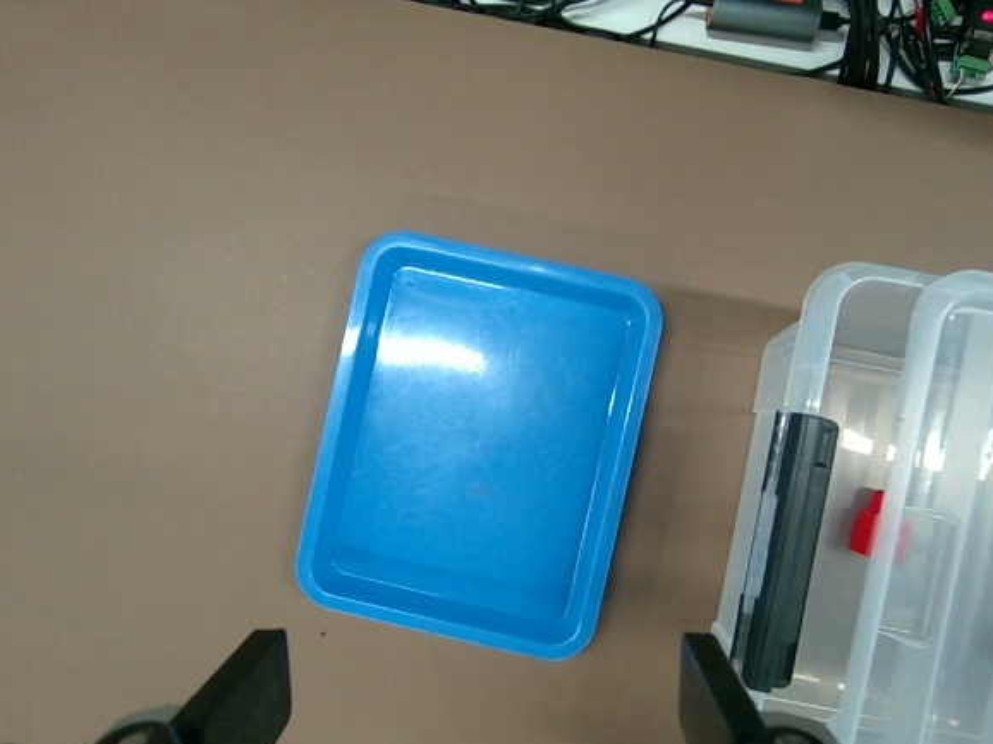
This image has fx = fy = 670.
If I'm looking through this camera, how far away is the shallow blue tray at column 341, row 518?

Approx. 59.7 cm.

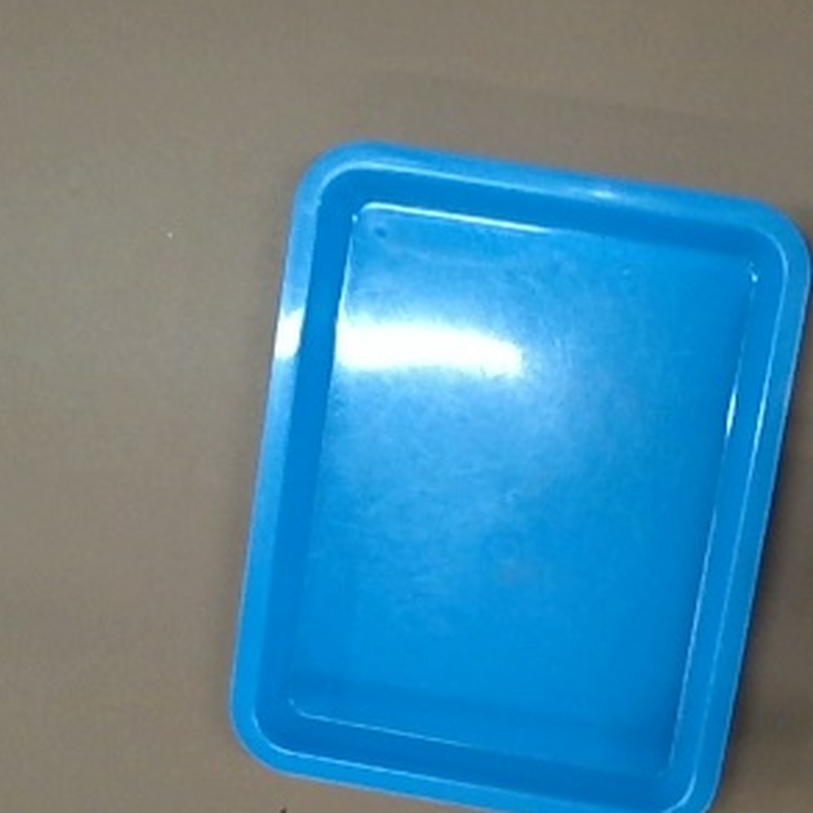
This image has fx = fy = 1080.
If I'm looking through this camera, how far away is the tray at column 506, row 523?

Approx. 58.3 cm.

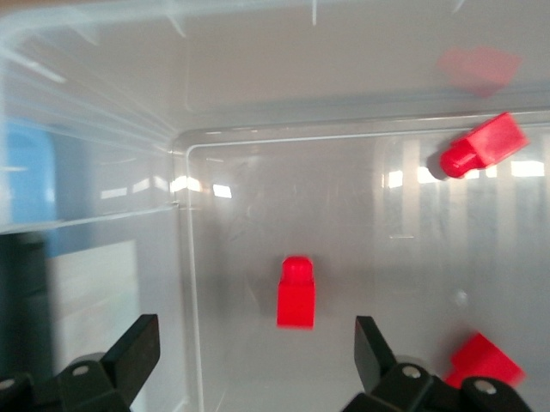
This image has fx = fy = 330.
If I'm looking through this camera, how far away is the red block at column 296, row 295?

Approx. 27.4 cm.

